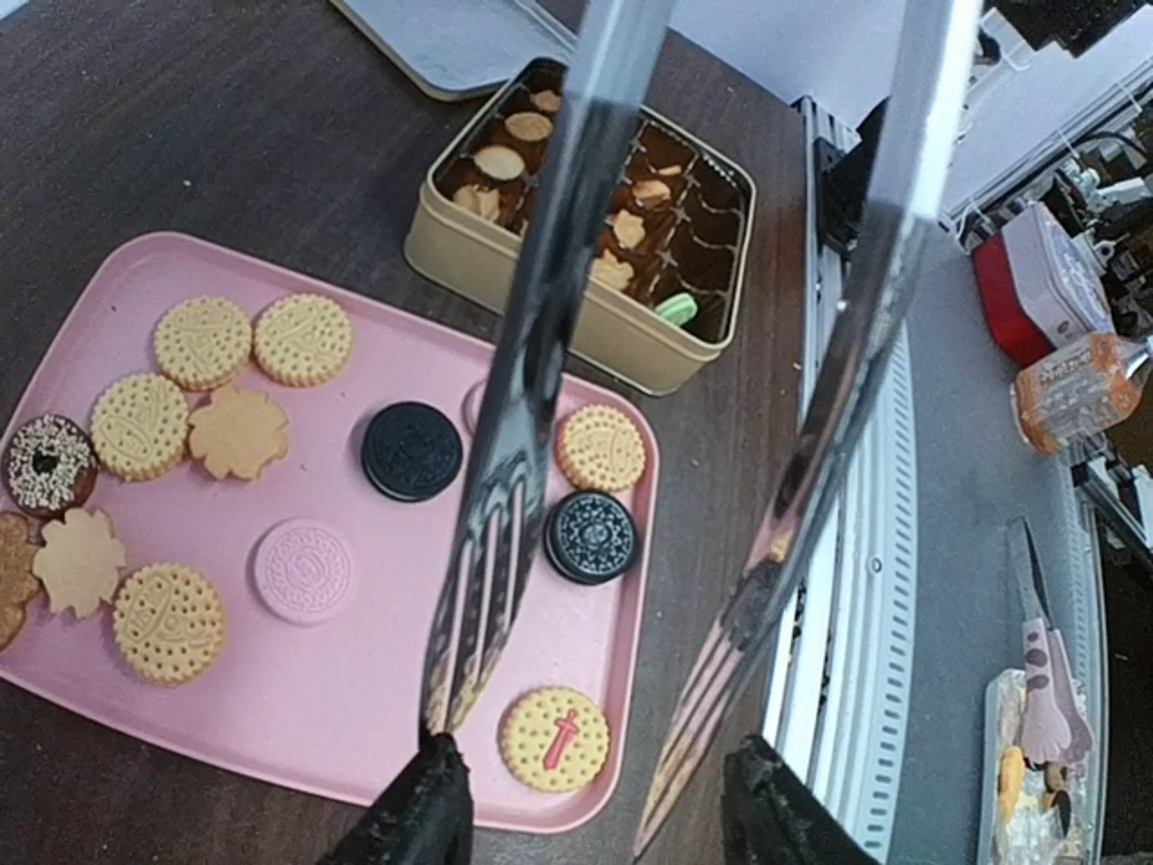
Input: closest to cam between the pink tray and the black disc at (x=409, y=451)?
Output: pink tray
